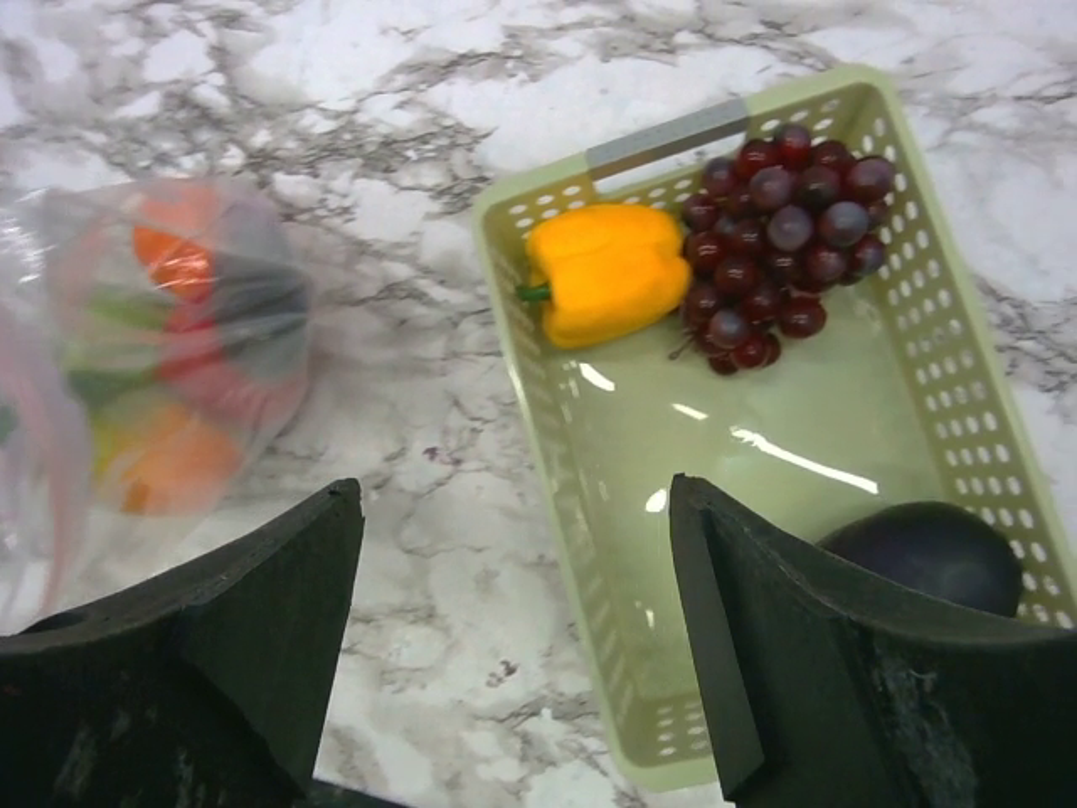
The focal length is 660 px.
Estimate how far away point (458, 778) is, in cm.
38.7
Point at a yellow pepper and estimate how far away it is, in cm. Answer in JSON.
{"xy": [611, 273], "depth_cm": 33.1}
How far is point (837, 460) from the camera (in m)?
0.366
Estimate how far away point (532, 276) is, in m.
0.372
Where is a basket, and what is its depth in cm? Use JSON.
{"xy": [896, 394], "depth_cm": 36.4}
